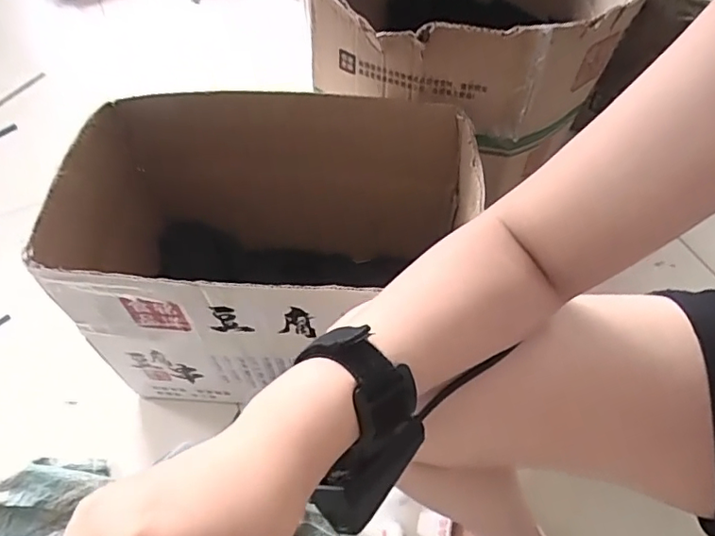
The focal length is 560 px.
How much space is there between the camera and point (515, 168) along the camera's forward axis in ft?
2.46

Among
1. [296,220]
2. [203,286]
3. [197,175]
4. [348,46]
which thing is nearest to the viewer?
[203,286]

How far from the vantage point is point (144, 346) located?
0.68 m

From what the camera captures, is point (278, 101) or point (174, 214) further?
point (174, 214)

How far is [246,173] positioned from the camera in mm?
735

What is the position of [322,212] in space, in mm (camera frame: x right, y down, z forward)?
(-51, -80, 808)

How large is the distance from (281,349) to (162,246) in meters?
0.28

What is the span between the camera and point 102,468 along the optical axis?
2.487ft

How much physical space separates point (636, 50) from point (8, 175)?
1.24m

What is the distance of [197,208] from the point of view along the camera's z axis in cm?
80.4

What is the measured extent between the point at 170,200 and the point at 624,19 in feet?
2.03

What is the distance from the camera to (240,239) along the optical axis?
85.4 centimetres

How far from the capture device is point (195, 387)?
76.7 cm

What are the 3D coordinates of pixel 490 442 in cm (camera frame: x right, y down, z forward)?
(9.3, 12.2, 38.6)

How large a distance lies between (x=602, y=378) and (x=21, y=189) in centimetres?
122.8

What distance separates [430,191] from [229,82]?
3.477 feet

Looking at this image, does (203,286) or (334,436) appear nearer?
(334,436)

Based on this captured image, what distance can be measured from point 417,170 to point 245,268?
1.014 feet

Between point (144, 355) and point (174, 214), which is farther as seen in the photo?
point (174, 214)

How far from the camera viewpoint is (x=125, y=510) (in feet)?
0.56

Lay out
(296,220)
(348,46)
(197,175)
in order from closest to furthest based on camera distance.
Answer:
(348,46) < (197,175) < (296,220)

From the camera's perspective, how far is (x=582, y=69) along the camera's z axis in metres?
0.66

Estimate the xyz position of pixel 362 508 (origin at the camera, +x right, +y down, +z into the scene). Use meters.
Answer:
(0.002, 0.120, 0.277)
